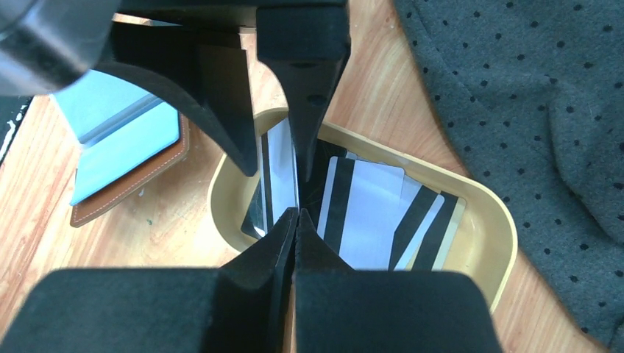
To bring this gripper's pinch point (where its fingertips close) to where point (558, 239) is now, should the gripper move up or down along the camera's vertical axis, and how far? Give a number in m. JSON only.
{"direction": "down", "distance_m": 0.024}

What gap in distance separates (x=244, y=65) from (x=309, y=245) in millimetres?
112

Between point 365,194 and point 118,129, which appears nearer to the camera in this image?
point 365,194

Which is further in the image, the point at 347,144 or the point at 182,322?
the point at 347,144

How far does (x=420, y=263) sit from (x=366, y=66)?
0.15 meters

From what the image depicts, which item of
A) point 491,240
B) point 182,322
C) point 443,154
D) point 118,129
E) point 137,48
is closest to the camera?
point 182,322

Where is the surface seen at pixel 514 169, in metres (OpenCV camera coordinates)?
(0.141, -0.004, 0.215)

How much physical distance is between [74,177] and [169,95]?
0.22 meters

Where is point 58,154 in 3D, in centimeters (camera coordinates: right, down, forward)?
(-22.2, -1.8, 27.7)

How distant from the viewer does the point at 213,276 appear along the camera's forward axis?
0.04m

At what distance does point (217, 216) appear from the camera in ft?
0.70

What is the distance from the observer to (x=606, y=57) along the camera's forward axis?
197 millimetres

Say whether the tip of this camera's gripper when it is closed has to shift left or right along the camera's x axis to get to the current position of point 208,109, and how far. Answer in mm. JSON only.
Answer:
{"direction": "left", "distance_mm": 35}

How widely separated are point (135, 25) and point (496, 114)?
0.23 m

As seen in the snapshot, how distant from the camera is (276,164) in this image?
0.23 metres

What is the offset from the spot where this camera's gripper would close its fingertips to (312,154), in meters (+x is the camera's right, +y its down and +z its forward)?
(0.007, -0.030, 0.009)

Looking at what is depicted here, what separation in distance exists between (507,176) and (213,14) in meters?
0.21

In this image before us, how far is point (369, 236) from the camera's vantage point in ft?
0.74

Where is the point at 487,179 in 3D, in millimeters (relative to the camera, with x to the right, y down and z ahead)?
(123, 3, 217)

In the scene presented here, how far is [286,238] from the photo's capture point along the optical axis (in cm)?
10.4

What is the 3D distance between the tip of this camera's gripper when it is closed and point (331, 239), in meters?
0.09

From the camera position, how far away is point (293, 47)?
0.250ft

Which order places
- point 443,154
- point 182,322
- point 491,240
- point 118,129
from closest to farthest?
point 182,322 → point 491,240 → point 443,154 → point 118,129

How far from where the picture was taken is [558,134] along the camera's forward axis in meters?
0.20

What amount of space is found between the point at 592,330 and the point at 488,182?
112 millimetres

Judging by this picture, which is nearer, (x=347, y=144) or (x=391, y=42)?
(x=347, y=144)

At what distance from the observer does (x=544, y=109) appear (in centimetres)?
21.2
